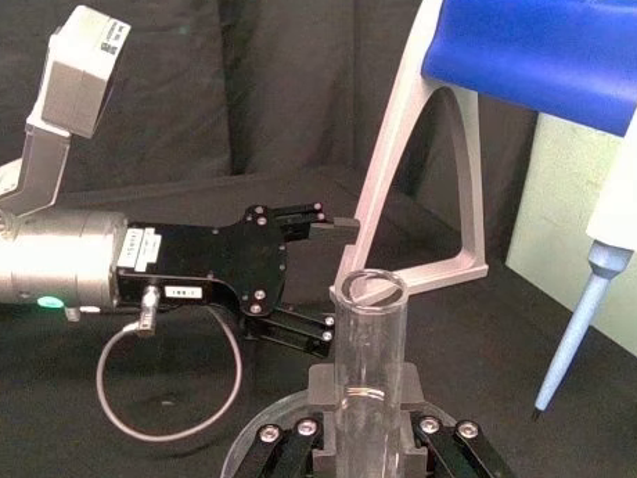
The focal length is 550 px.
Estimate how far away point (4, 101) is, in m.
0.66
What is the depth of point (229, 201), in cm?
71.0
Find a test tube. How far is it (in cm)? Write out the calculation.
Pixel: (370, 413)
Edges: (335, 381), (400, 381)
Size in pixels = 400 - 335 = 65 px
True size ≈ 1.6 cm
Distance = focal length * true size / size in pixels = 550 * 1.6 / 65 = 13.5 cm
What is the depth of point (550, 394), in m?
0.29
